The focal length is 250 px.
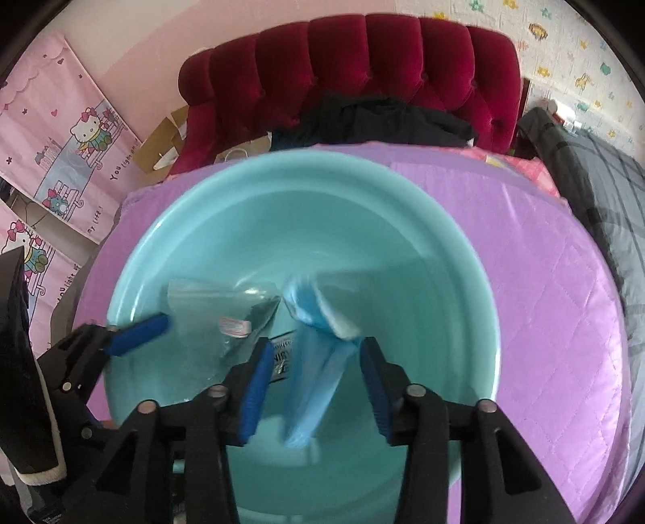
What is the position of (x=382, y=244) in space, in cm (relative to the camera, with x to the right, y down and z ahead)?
(4.4, -2.4, 16.5)

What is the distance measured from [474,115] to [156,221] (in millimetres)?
903

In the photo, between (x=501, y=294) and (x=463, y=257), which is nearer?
(x=463, y=257)

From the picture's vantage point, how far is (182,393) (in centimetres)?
17.7

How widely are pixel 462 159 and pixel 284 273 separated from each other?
25.7 cm

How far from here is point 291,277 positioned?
0.22 meters

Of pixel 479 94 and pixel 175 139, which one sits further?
pixel 175 139

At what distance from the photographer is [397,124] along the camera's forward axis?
1.718ft

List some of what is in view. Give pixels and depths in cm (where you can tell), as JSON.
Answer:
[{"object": "teal plastic basin", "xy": [169, 226], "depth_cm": 17.9}, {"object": "purple quilted cover", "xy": [544, 323]}, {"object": "clear plastic bag", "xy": [210, 306]}, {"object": "red tufted headboard", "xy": [363, 61]}]

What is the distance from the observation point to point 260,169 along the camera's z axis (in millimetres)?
174

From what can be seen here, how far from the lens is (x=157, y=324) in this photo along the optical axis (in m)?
0.16

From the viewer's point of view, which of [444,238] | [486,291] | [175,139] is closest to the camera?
[486,291]

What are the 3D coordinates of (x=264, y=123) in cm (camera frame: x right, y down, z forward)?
(-19.3, -56.3, 75.3)

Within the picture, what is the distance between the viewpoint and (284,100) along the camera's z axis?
0.68 metres

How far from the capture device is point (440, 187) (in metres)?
0.23

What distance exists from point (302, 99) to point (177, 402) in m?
0.86

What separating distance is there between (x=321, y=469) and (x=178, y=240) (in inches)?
8.51

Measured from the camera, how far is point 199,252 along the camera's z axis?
0.20 m
